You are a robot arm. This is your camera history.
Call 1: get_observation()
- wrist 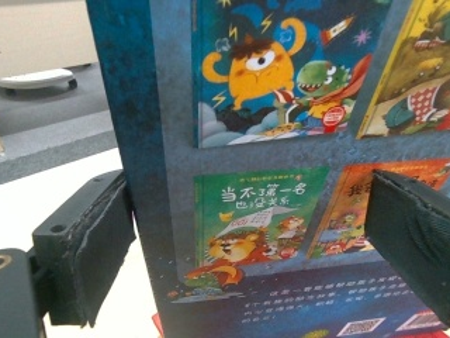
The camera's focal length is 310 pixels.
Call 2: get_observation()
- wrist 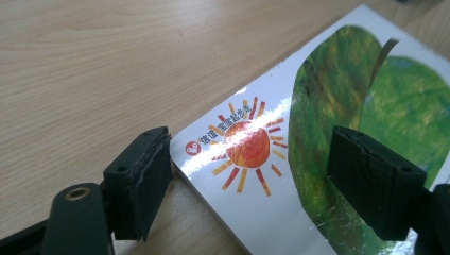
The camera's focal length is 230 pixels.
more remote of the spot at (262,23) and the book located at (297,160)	The spot at (262,23).
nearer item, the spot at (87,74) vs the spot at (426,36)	The spot at (87,74).
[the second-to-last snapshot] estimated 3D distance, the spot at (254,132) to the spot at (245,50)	2 cm.
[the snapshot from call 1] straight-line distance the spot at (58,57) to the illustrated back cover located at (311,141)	147 cm.
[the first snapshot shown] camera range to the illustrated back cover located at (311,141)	8 cm.
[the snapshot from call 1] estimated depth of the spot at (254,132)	8 cm.
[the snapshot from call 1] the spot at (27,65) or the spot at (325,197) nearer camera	The spot at (325,197).
